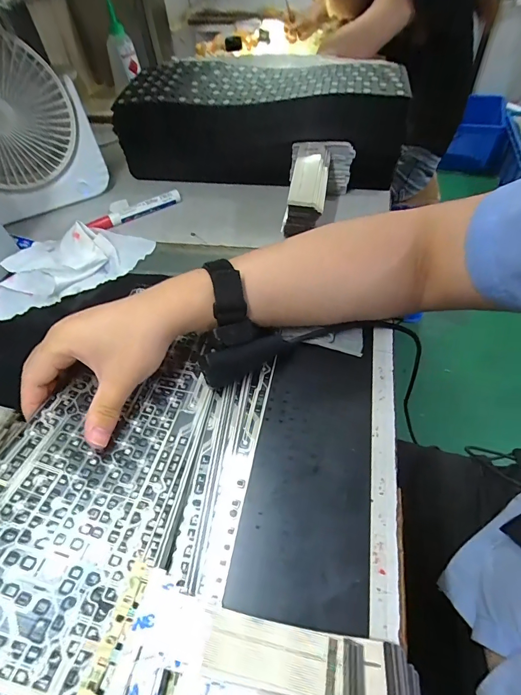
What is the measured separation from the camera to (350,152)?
460 millimetres

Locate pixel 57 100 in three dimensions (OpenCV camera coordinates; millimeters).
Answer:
(-250, -305, 453)

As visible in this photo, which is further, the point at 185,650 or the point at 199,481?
the point at 199,481

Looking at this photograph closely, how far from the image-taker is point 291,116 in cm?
45.7

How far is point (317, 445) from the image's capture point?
28.6cm

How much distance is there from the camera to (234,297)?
0.934 feet

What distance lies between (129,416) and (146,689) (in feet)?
0.550

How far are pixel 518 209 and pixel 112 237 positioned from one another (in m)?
0.420

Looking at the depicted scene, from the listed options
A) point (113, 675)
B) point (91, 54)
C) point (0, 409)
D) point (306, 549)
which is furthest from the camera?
point (91, 54)

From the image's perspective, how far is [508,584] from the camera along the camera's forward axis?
33.4cm

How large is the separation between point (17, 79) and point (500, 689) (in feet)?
2.525

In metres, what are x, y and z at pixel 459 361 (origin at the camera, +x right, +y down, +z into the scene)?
(0.369, 0.025, 0.682)

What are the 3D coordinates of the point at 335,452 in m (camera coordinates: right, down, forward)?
(0.057, 0.080, 0.281)

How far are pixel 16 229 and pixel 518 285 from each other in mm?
604

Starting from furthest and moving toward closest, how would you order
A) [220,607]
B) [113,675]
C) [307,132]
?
1. [307,132]
2. [220,607]
3. [113,675]

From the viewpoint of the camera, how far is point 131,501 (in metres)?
0.250

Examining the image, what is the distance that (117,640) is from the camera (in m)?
0.199

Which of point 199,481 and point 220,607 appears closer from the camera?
point 220,607

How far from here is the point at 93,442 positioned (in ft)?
0.852

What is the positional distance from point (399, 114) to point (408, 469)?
1.483ft

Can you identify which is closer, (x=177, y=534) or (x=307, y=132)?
(x=177, y=534)

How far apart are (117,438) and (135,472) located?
0.032 meters

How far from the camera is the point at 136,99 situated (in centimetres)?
48.3
